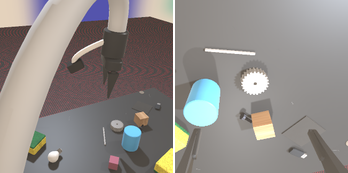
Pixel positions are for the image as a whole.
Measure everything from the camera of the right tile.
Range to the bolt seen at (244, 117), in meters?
0.315 m

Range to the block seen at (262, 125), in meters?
0.303 m

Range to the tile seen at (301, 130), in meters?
0.374 m

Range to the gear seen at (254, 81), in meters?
0.272 m

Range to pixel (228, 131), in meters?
0.349 m

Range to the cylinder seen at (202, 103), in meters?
0.223 m

